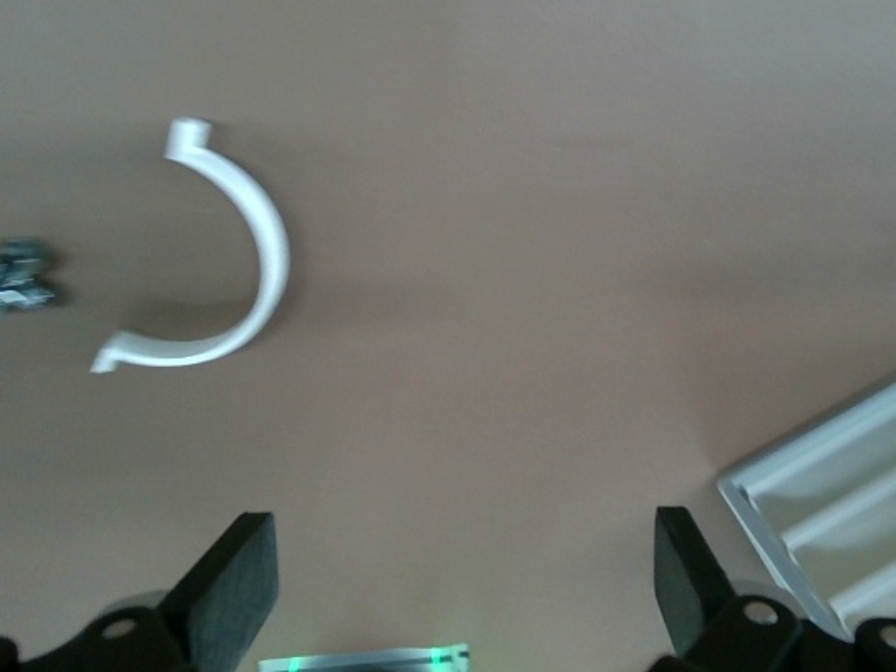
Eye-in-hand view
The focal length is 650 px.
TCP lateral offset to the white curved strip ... 20 cm left.
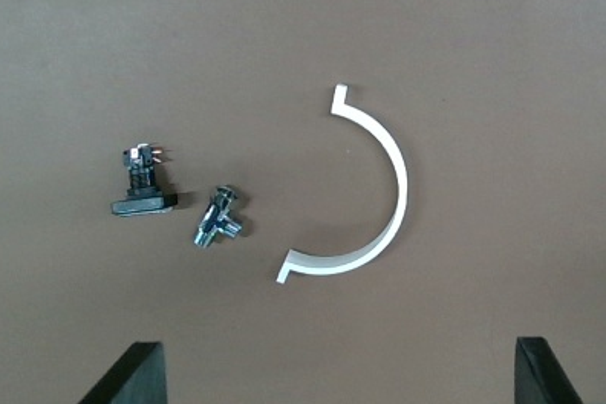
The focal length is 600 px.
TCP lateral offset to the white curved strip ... 6 cm left.
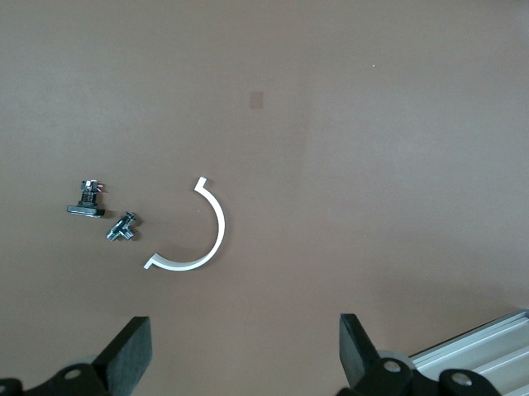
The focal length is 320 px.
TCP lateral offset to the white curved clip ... 16 cm left.
